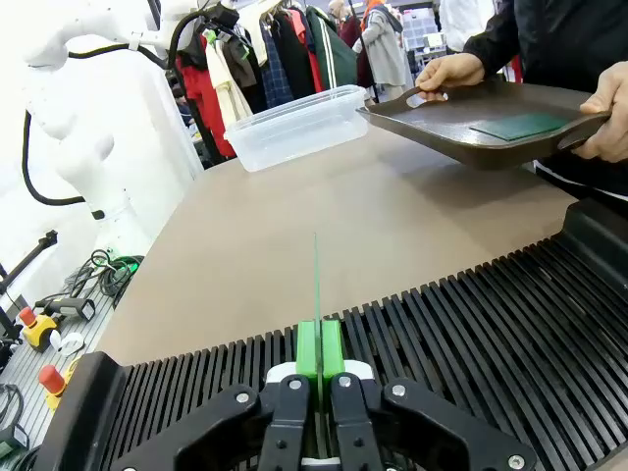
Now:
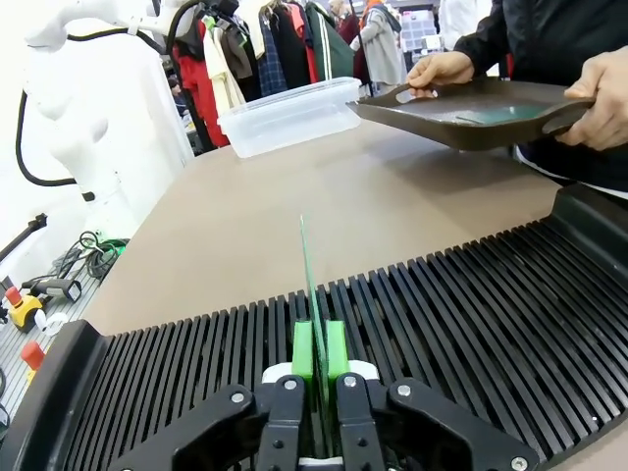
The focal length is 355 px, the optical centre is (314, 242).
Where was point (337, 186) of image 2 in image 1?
[347, 203]
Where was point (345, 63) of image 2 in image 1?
[349, 67]
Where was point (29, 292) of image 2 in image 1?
[43, 312]
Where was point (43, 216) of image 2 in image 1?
[53, 233]
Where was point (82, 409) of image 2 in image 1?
[107, 439]
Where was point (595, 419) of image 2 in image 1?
[601, 448]
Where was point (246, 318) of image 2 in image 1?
[263, 348]
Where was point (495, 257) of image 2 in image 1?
[506, 279]
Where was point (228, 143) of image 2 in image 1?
[235, 156]
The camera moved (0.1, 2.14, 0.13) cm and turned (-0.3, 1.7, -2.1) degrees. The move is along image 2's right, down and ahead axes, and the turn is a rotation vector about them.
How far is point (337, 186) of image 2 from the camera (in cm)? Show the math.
In image 1: (347, 203)
Lens distortion: small
With the camera's turn undone = (347, 203) rotated by (0.3, -1.7, 2.1) degrees = (338, 202)
Disparity in y = 202 − 186 = 16 px
Pixels from centre = 202 − 242 = -40 px
Depth = (focal length × move down − pixels from centre × move ahead) ÷ disparity = (355 × 2.14 − (-40) × 0.13) ÷ 16 = (759.7 − (-5.2)) ÷ 16 = 764.9 ÷ 16 = 47.8 cm
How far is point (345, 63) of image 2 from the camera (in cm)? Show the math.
In image 1: (349, 67)
Lens distortion: too large to triangulate
Depth ≈ 173.5 cm
